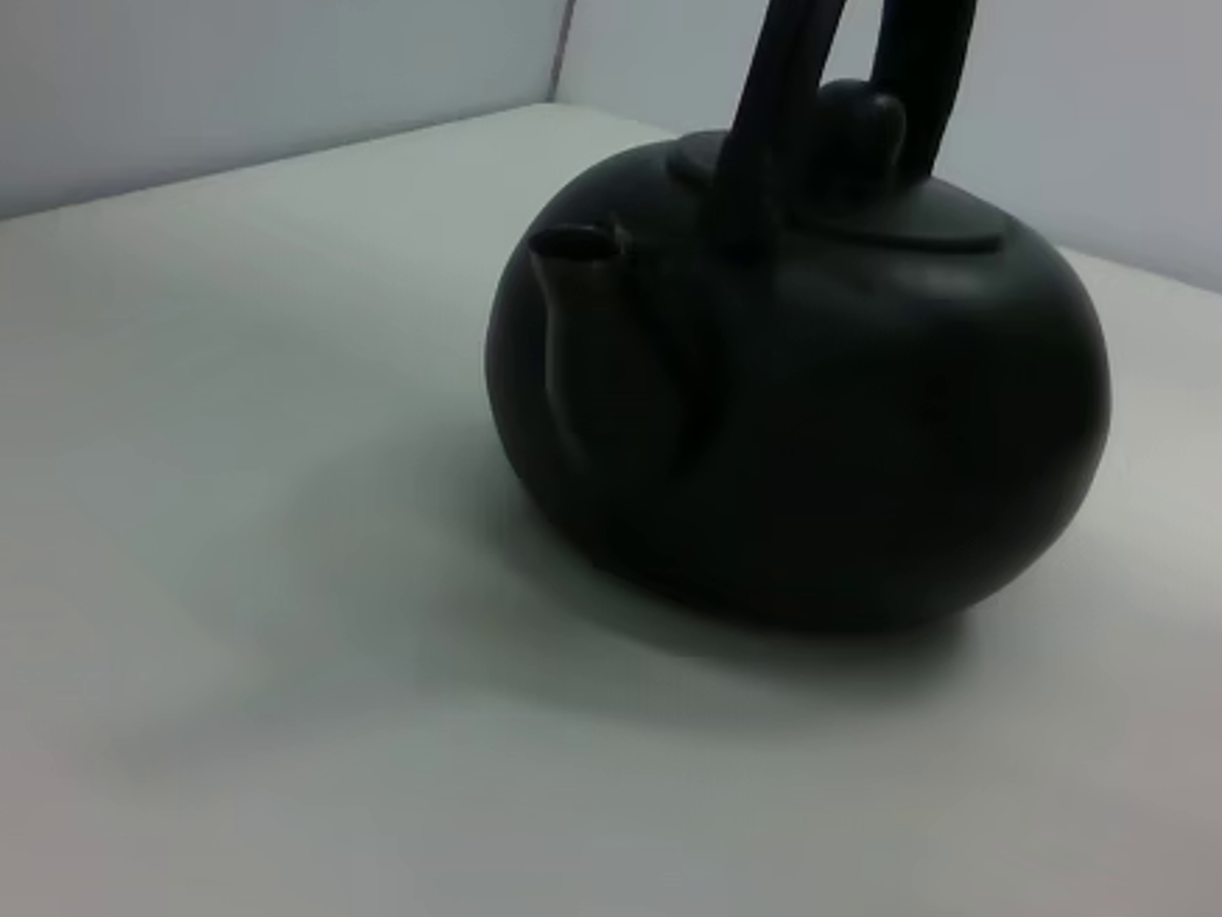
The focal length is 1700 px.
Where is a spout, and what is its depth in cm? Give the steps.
Position in the image: (594, 336)
Endpoints: (545, 374), (651, 339)
Size in pixels = √((651 - 545)² + (374 - 339)²) = 112 px
Actual size ≈ 2.0 cm
Distance = focal length · actual size / size in pixels = 1700 · 2.0 / 112 = 30.4 cm
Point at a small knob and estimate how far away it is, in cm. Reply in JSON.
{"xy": [862, 118], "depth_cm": 35.1}
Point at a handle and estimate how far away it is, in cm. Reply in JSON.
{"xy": [798, 20], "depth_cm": 31.8}
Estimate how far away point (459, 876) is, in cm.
27.2
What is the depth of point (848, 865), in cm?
29.3
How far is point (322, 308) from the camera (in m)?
0.50
